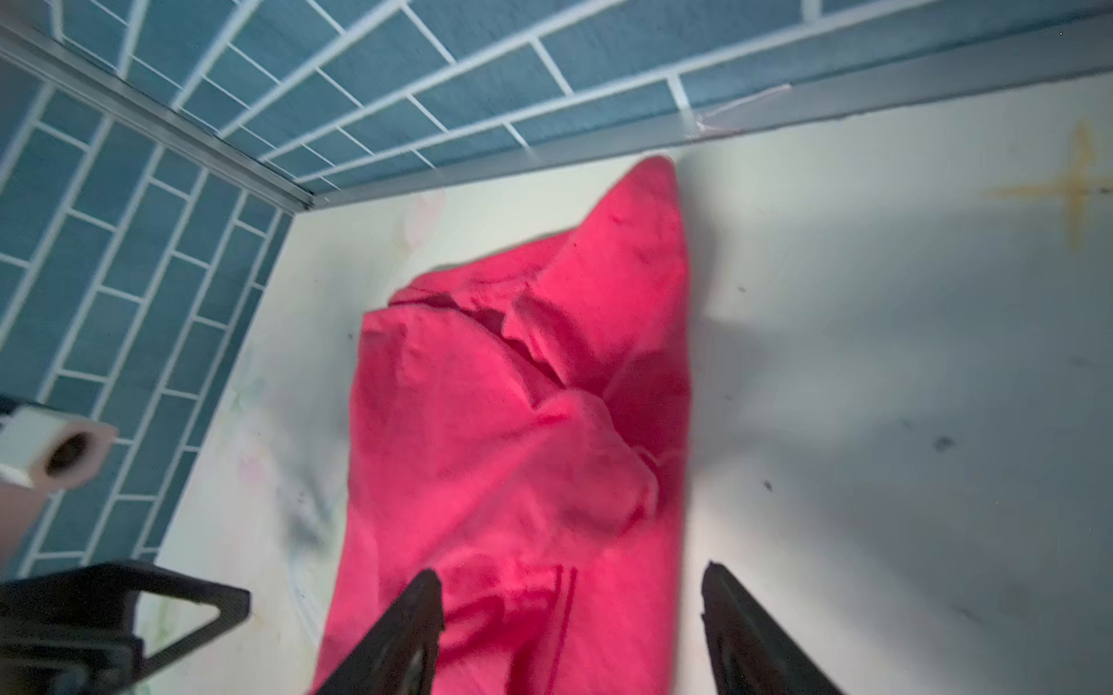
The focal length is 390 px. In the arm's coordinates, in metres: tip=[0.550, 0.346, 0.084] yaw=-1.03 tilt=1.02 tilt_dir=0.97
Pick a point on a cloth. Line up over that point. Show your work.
Cloth: pixel (523, 384)
Where the gripper would land: (650, 572)
Offset right in the picture ≈ -0.044 m
Offset up in the picture ≈ 0.070 m
Picture right, in the arm's axes = (cos(yaw), sin(yaw)) = (cos(-1.03), sin(-1.03)) = (0.515, -0.857)
Picture up, in the arm's axes = (-sin(yaw), cos(yaw)) = (0.857, 0.515)
Move = offset right × picture right + offset up × picture up = -0.044 × (0.515, -0.857) + 0.070 × (0.857, 0.515) = (0.037, 0.074) m
New position = tip + move = (0.550, 0.346) + (0.037, 0.074) = (0.587, 0.420) m
Distance to move = √(0.037² + 0.074²) = 0.083 m
Lined up before moving (within 0.02 m)? 0.083 ≥ 0.02, so no
